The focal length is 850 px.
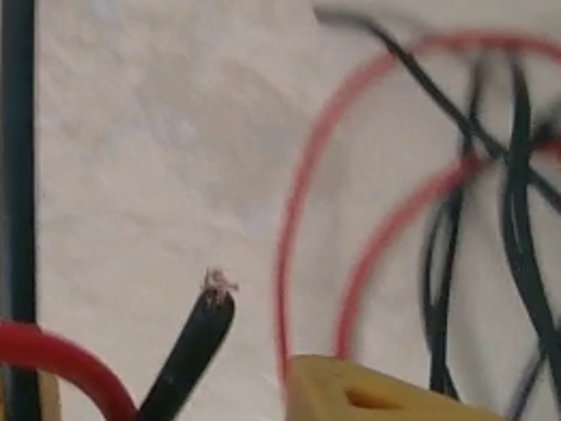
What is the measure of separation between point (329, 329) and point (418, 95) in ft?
0.223

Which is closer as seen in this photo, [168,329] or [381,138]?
[381,138]

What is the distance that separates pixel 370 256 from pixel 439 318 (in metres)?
0.025

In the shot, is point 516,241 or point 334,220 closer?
point 516,241

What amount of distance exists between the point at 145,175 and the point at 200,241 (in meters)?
0.032

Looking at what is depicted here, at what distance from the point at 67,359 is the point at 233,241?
18.3cm

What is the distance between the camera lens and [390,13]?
0.242 meters

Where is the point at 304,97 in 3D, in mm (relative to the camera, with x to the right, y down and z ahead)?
(7, -34, 251)

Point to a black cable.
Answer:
(18, 78)

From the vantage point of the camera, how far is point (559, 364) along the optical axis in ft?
0.661

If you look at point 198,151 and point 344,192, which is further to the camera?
point 198,151

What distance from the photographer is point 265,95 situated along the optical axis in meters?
0.258

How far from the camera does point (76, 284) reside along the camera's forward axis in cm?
28.3

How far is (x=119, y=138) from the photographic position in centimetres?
28.3

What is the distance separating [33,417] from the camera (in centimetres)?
7.3

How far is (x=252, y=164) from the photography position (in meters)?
0.257

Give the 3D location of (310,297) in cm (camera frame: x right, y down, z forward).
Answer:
(0.8, 2.3, 24.3)

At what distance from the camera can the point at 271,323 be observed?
0.811ft
